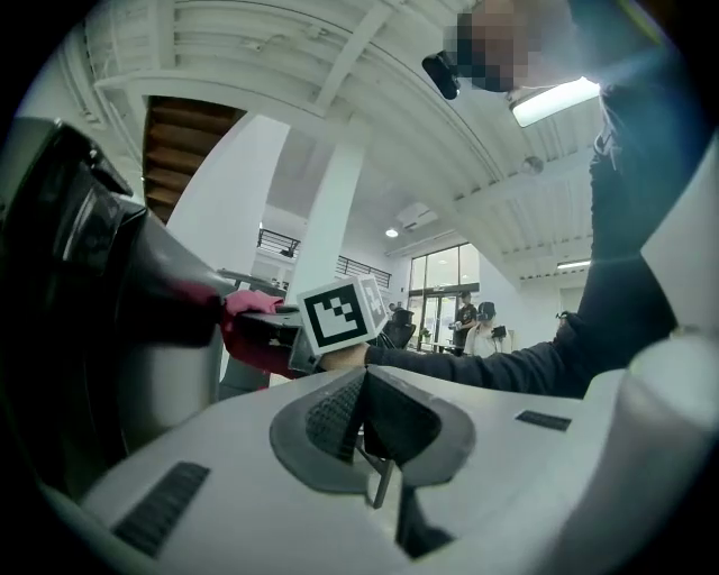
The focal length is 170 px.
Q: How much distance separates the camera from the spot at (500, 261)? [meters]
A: approx. 2.77 m
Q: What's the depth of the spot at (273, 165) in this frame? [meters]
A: approx. 2.34 m
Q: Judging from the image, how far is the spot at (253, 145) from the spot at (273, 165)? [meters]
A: approx. 1.31 m
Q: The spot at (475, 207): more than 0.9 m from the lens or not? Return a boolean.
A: true
